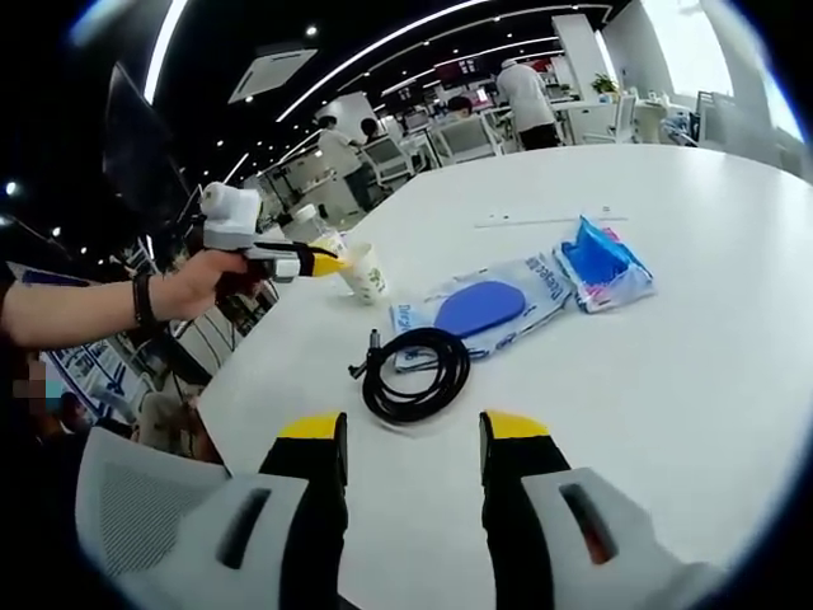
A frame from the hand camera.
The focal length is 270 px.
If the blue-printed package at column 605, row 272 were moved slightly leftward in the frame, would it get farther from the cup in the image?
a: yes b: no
b
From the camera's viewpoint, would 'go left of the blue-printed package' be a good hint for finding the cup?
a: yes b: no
a
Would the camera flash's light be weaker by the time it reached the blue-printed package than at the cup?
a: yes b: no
b
